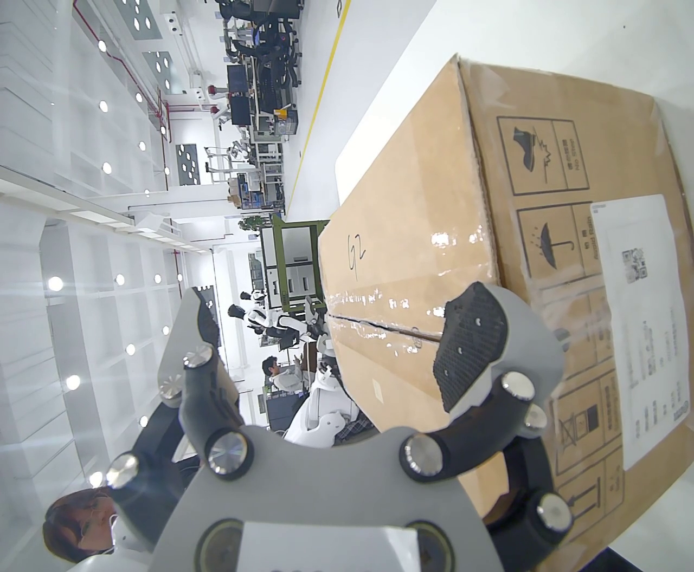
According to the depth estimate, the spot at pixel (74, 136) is 385 cm from the camera.
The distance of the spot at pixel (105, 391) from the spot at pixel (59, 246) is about 250 cm.
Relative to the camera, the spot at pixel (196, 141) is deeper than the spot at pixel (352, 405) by 530 cm.
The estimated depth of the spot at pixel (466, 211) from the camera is 10 cm.
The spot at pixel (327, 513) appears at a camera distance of 5 cm.
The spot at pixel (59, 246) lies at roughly 388 cm from the camera.
